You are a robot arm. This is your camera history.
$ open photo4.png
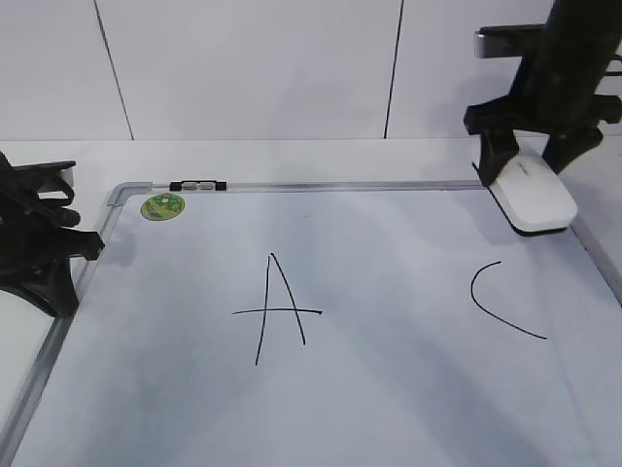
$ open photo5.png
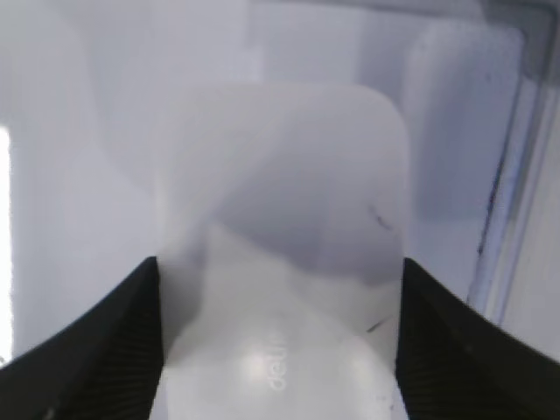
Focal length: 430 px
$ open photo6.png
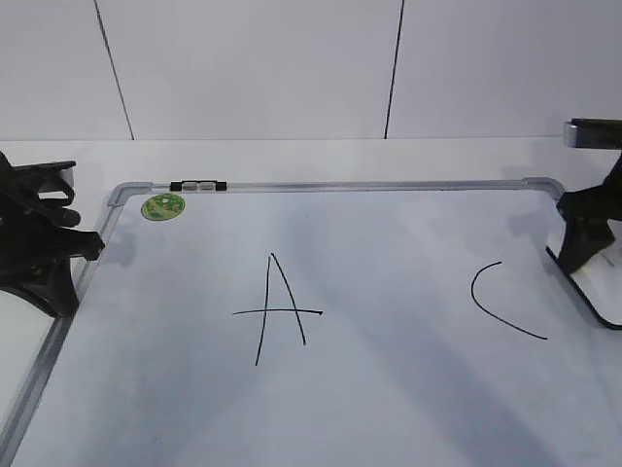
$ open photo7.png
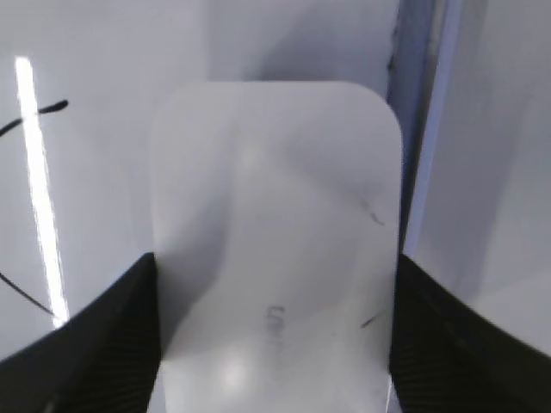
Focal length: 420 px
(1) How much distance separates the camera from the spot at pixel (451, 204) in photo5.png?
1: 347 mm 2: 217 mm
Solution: 2
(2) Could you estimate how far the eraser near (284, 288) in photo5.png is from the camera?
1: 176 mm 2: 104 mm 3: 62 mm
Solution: 2
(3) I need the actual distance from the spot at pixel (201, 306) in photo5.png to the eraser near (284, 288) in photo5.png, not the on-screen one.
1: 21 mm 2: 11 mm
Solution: 1
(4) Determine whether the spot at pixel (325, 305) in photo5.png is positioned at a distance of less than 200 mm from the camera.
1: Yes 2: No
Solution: 1
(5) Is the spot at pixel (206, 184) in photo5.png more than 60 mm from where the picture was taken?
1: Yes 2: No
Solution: 1
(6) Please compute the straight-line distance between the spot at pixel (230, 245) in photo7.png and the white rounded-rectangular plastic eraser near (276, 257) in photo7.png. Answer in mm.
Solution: 12 mm
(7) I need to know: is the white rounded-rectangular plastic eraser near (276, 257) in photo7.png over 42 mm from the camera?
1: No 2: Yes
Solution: 2
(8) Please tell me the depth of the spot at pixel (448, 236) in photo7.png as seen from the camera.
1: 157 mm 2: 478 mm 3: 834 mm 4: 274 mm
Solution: 1
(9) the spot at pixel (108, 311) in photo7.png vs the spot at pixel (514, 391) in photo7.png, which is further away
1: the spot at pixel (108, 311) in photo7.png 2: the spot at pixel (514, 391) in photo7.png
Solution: 1
